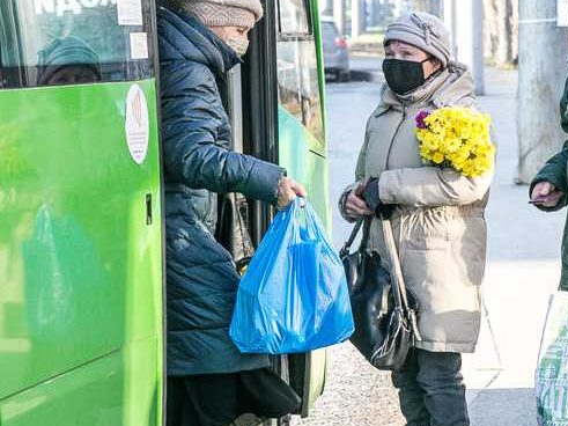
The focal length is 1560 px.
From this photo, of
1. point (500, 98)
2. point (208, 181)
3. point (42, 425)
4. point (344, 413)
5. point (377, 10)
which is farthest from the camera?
point (377, 10)

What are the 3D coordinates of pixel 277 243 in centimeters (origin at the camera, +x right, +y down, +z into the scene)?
(-2, 9, 434)

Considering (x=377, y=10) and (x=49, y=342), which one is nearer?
(x=49, y=342)

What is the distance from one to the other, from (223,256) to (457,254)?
113cm

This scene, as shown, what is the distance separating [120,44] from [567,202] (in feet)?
5.92

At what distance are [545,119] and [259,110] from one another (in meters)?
8.40

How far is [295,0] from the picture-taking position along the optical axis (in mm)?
5953

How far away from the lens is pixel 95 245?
148 inches

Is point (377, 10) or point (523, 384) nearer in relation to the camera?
point (523, 384)

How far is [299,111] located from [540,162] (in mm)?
7996

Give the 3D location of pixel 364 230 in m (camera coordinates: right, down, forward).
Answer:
(0.28, 0.06, 5.42)

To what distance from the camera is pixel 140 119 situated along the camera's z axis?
4058 millimetres

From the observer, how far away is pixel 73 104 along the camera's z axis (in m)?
3.68

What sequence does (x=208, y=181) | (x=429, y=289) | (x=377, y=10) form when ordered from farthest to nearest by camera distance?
(x=377, y=10) > (x=429, y=289) > (x=208, y=181)

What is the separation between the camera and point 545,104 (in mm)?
13205

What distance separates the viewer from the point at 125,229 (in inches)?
155

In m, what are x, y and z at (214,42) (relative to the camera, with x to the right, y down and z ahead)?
(-0.19, -0.47, 4.35)

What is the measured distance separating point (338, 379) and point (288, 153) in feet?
6.90

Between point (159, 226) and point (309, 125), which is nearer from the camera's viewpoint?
point (159, 226)

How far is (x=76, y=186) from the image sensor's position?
3661mm

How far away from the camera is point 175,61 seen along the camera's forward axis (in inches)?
170

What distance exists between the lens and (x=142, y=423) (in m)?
4.12

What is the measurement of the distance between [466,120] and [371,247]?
626 mm
